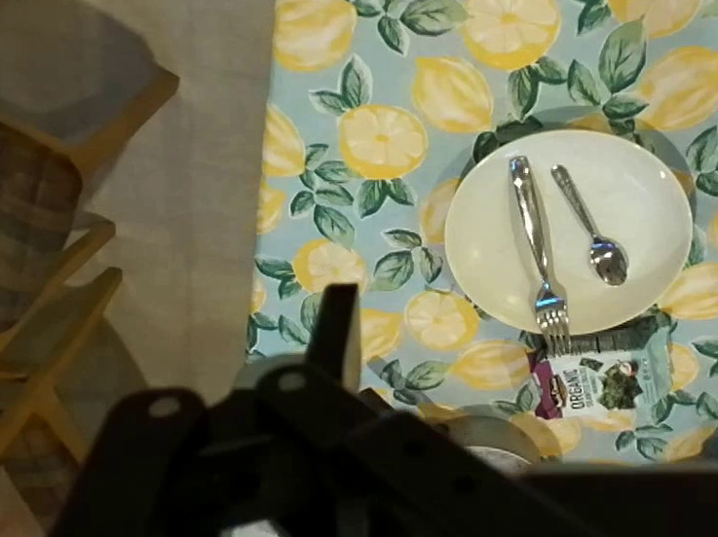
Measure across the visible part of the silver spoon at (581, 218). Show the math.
Real span ≈ 12.4 cm
Edges: (552, 174), (624, 282)
Span in pixels = √((624 - 552)² + (282 - 174)²) = 130 px
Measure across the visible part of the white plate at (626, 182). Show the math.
Real span ≈ 21.8 cm
Edges: (447, 223), (691, 239)
Span in pixels = √((691 - 447)² + (239 - 223)²) = 245 px
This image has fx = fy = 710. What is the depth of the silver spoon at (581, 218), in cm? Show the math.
Distance = focal length · real span / span in pixels = 710 · 12.4 / 130 = 67.7 cm
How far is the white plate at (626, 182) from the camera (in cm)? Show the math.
Distance = focal length · real span / span in pixels = 710 · 21.8 / 245 = 63.2 cm
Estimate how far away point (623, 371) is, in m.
0.701
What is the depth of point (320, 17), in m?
0.582
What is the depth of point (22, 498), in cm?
150.2
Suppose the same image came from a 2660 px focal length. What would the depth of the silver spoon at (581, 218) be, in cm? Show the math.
Distance = focal length · real span / span in pixels = 2660 · 12.4 / 130 = 253.7 cm
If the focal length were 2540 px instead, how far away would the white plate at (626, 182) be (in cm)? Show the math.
Distance = focal length · real span / span in pixels = 2540 · 21.8 / 245 = 226.0 cm
